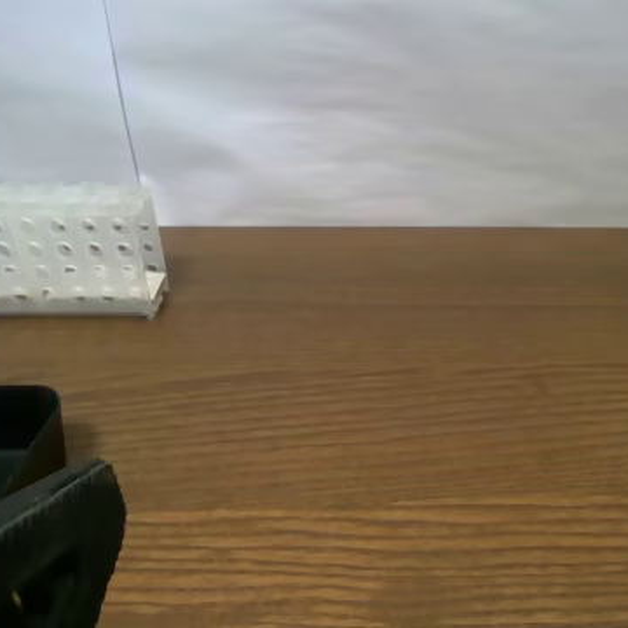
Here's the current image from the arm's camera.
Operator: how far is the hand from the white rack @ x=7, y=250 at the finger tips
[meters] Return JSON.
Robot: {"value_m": 0.447}
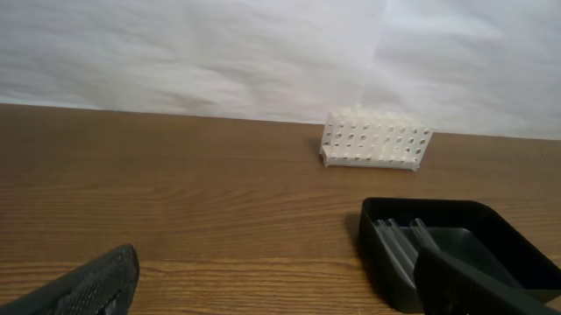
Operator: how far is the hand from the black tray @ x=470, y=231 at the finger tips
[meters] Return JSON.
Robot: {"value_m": 0.394}
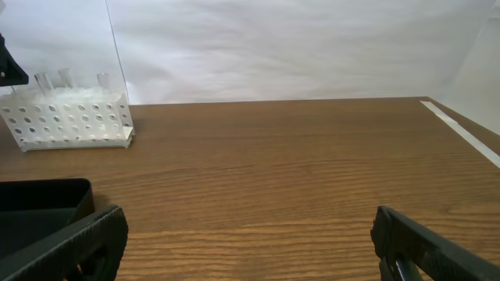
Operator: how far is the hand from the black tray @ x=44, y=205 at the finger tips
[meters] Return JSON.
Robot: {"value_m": 0.346}
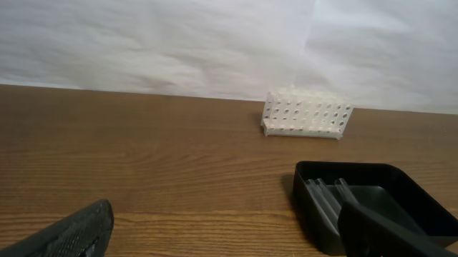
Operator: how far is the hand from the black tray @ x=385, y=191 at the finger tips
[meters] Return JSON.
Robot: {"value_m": 0.394}
